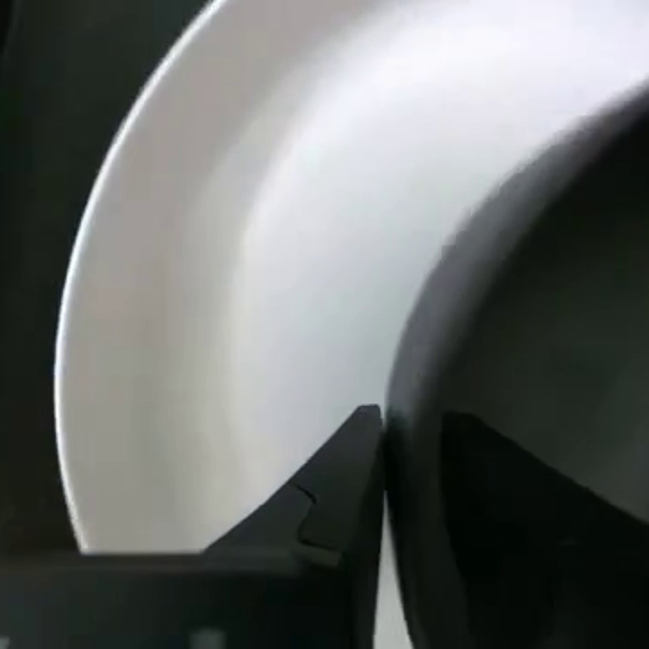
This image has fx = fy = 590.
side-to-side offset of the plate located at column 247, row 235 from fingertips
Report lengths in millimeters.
Should be 37 millimeters to the left.
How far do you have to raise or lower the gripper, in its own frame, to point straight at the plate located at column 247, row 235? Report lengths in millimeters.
It's 28 millimeters up.
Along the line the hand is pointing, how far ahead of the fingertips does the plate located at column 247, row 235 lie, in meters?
About 0.043 meters along the axis.
